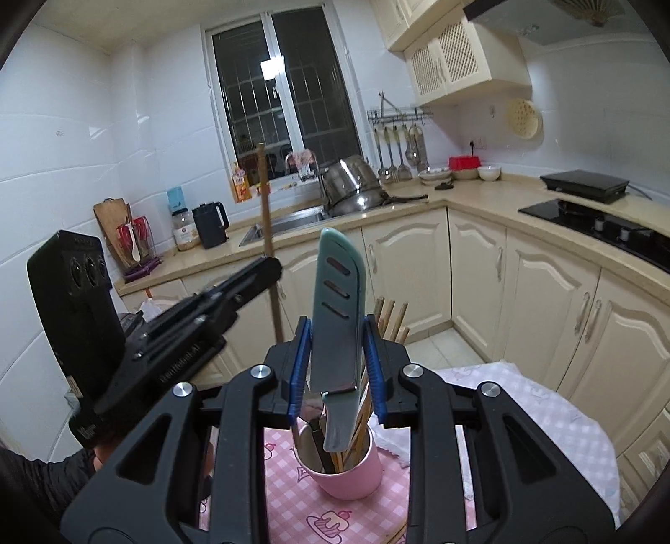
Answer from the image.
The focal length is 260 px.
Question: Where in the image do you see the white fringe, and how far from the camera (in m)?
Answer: The camera can't see the white fringe from here.

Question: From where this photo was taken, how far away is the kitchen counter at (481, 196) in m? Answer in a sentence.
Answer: The kitchen counter at (481, 196) sits 1.035 metres from the camera.

